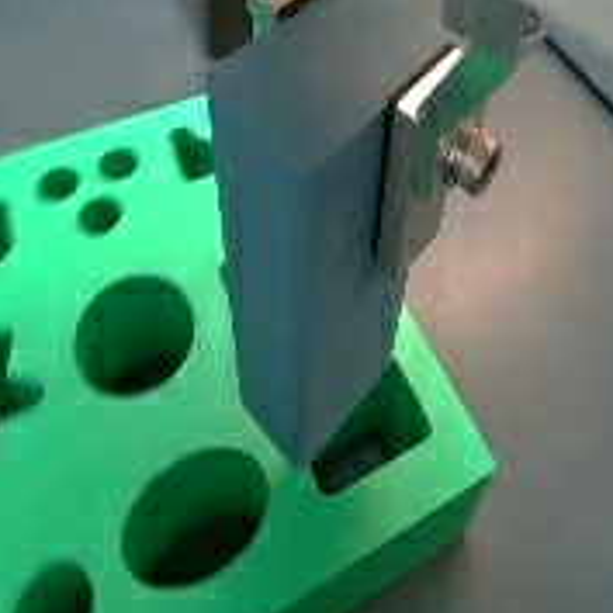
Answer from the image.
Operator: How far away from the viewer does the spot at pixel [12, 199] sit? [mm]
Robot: I'd estimate 279 millimetres.
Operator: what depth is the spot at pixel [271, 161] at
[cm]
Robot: Approximately 11.3 centimetres.
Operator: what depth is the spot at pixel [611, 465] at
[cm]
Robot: Roughly 27.3 centimetres from the viewpoint.
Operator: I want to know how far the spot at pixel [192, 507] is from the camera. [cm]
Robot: About 23.6 centimetres from the camera.
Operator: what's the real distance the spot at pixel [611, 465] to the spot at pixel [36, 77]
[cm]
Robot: Approximately 43.6 centimetres.
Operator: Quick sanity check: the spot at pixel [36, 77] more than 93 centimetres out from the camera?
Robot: no
